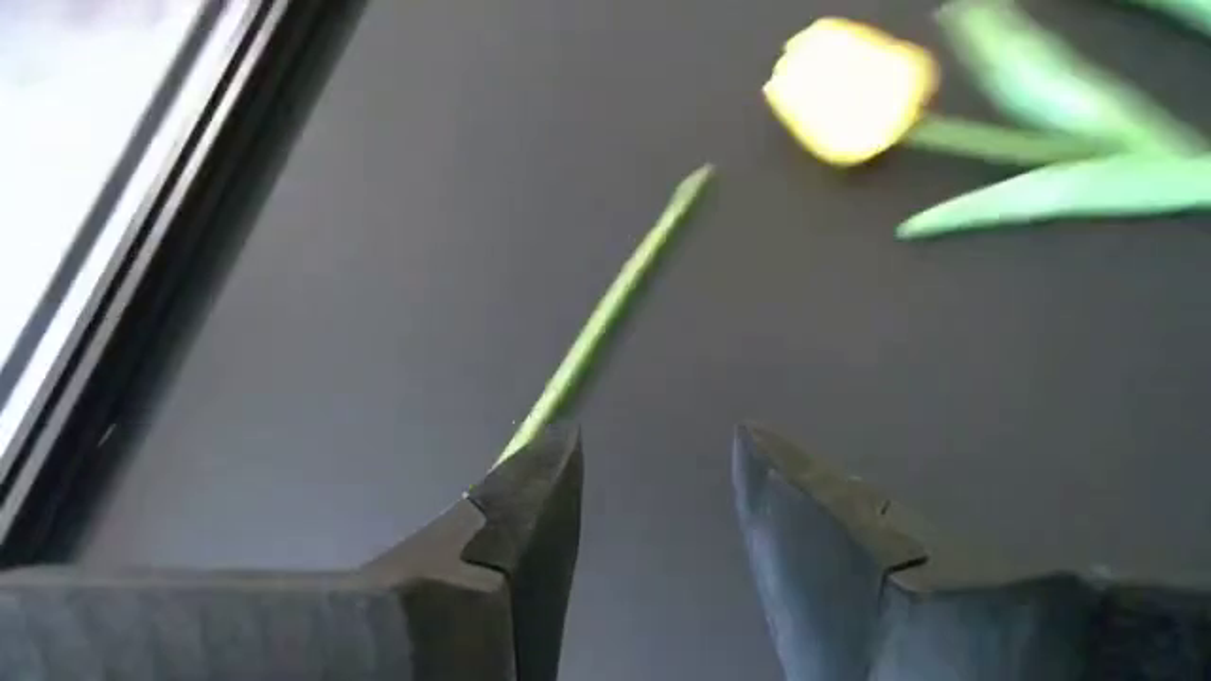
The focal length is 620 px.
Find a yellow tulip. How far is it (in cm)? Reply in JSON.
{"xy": [852, 86], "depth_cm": 18.8}
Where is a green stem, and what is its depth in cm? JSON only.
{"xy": [952, 135], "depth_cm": 20.1}
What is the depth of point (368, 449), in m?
0.21
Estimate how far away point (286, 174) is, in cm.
25.3
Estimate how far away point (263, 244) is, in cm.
24.6
